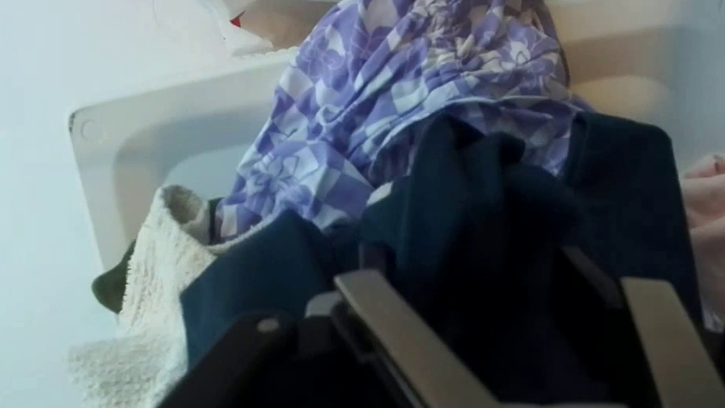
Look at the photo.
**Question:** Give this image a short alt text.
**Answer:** Gripper over a pile of mixed fabrics

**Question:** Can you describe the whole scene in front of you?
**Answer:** My gripper's jaws reach in from the bottom of the view towards a pile of cloth. The pile has dark navy fabric in front, a gathered purple-and-white checked piece behind it and a textured cream cloth on the left. It rests on a pale plastic tray or bin on a white surface, and something skin-toned, perhaps part of a hand, shows at the right edge.

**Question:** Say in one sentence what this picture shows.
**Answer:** A gripper is over a heap of fabric items, including dark navy, purple-and-white checked and cream pieces, lying on a pale plastic tray or bin.

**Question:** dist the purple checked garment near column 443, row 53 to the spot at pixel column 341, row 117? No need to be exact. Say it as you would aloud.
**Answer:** two inches

